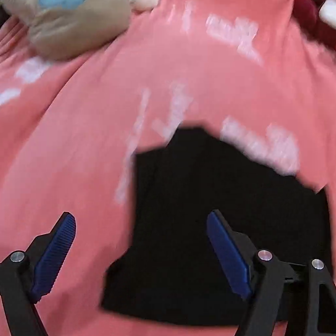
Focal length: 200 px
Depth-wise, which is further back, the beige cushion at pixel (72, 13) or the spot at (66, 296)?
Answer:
beige cushion at pixel (72, 13)
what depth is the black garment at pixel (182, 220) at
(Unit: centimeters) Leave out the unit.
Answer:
23.6
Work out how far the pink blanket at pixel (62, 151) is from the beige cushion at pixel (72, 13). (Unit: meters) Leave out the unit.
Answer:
0.317
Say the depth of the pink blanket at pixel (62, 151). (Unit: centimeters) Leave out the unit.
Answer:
25.9
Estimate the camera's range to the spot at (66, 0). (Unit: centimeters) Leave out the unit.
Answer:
28.8
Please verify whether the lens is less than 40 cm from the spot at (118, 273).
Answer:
Yes.
